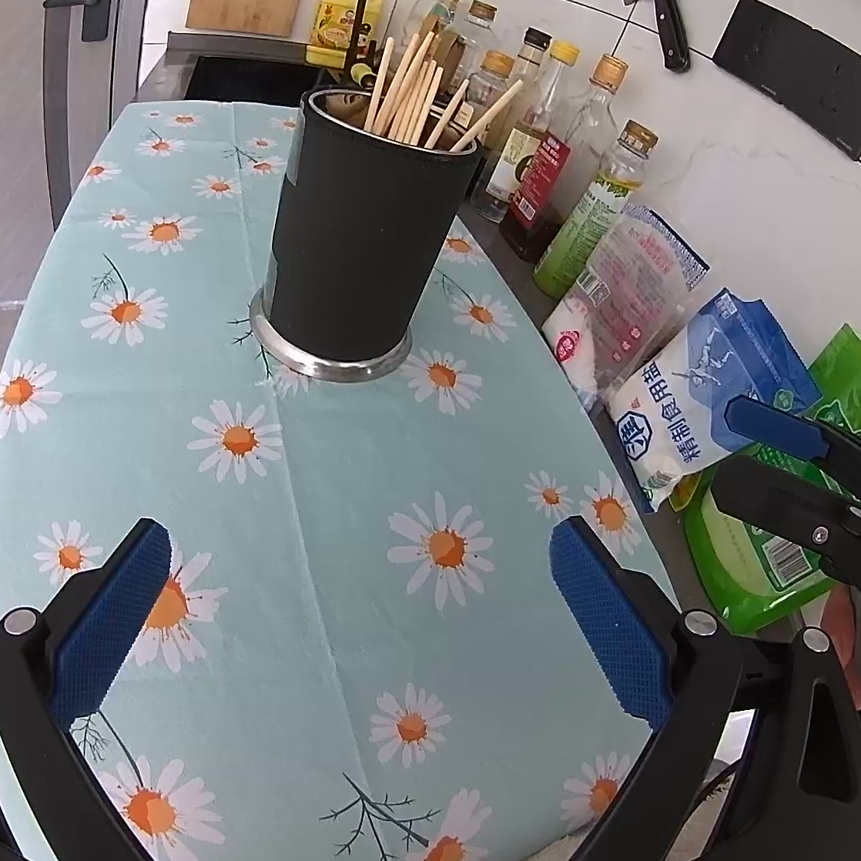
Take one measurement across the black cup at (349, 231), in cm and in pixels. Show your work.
Actual size: about 9.9 cm
Endpoints: (279, 203), (433, 264)
Size in the image = sqrt((433 - 279)^2 + (264 - 203)^2) = 166 px
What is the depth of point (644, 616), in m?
0.069
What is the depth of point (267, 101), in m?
0.980
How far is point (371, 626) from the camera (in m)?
0.219
